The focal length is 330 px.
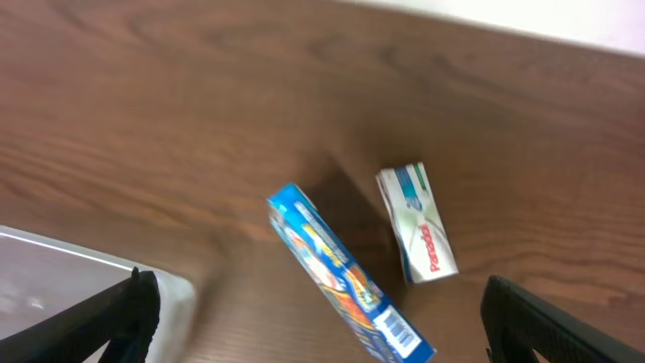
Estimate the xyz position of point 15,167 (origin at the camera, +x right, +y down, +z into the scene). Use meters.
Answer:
(-0.337, -0.014, 0.359)

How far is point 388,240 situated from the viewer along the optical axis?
36.0 centimetres

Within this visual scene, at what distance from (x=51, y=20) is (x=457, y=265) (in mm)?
579

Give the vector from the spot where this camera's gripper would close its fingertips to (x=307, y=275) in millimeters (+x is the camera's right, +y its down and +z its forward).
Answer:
(-12, 66, 250)

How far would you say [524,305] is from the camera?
7.7cm

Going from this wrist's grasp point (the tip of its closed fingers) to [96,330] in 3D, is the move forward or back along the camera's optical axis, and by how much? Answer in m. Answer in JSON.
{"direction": "back", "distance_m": 0.025}

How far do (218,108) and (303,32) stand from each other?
15.3 centimetres

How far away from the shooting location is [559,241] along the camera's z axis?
37.1cm

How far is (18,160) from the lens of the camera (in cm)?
36.2

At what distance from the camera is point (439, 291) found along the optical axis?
1.141ft

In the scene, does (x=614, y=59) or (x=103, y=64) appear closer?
(x=103, y=64)

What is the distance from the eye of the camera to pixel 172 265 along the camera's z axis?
1.115ft

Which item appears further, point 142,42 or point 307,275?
point 142,42

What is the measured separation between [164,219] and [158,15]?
10.72 inches

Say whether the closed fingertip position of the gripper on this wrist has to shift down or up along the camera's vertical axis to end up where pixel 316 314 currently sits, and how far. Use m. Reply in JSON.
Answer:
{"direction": "down", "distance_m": 0.102}

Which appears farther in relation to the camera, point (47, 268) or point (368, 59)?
point (368, 59)

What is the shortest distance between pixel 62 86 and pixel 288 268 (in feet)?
1.145

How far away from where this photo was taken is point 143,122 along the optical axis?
0.383m

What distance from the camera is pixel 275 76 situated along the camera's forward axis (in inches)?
16.17

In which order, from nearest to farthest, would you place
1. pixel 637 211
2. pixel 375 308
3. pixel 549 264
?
pixel 375 308, pixel 549 264, pixel 637 211

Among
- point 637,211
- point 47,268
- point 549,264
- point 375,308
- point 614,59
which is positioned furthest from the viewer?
point 614,59

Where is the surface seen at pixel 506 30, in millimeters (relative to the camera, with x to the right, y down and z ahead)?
(261, -208, 452)

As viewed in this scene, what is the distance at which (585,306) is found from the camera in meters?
0.352

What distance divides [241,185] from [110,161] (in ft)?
0.496

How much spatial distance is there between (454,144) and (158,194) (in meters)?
0.349

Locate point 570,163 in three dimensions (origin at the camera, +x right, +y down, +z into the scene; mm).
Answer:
(311, -20, 400)

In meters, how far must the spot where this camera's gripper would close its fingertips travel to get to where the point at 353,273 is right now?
0.159
